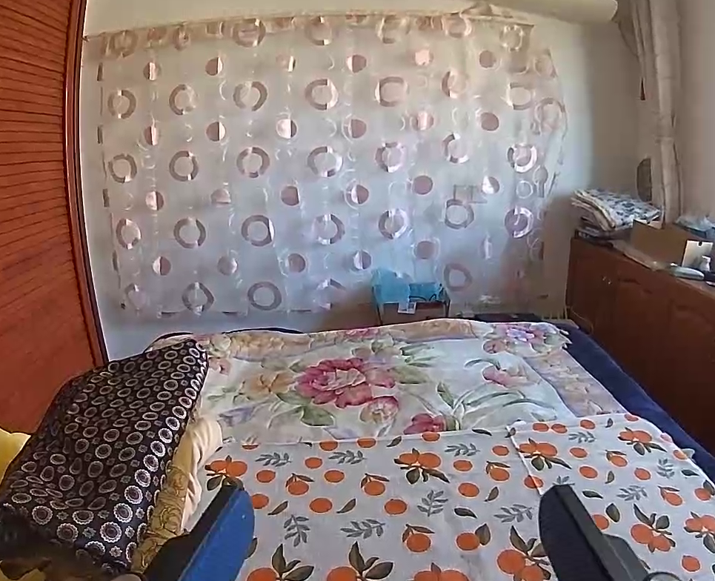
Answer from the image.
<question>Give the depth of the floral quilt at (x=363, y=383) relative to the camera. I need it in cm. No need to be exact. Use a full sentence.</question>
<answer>The z-distance from the camera to the floral quilt at (x=363, y=383) is 120 centimetres.</answer>
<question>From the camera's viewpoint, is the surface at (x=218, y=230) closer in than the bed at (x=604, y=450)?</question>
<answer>no</answer>
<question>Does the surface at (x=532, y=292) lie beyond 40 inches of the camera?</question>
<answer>yes</answer>
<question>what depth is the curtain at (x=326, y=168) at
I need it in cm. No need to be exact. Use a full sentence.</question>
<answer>The curtain at (x=326, y=168) sits 210 centimetres from the camera.</answer>
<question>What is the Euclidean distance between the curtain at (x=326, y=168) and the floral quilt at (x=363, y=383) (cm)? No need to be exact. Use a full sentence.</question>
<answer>The straight-line distance between the curtain at (x=326, y=168) and the floral quilt at (x=363, y=383) is 123 centimetres.</answer>
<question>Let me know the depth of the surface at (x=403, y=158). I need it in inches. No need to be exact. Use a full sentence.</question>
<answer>The surface at (x=403, y=158) is at a depth of 83 inches.</answer>
